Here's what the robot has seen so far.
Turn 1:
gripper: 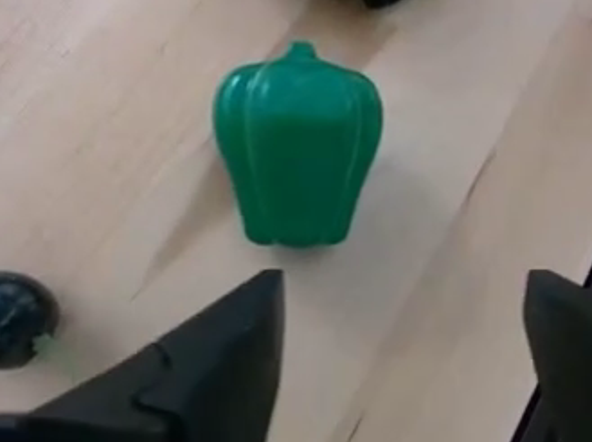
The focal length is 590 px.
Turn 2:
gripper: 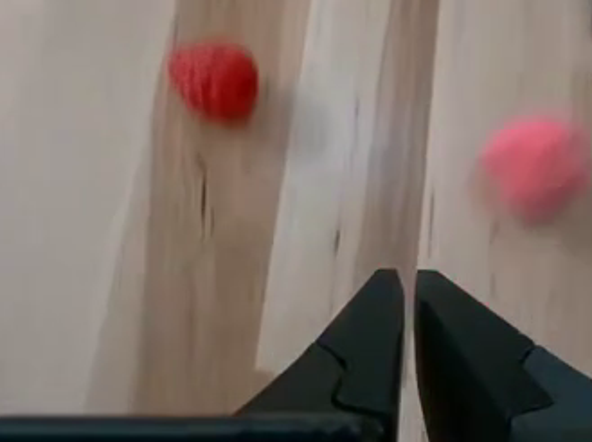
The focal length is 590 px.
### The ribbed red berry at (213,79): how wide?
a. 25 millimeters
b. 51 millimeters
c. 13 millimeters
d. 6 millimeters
a. 25 millimeters

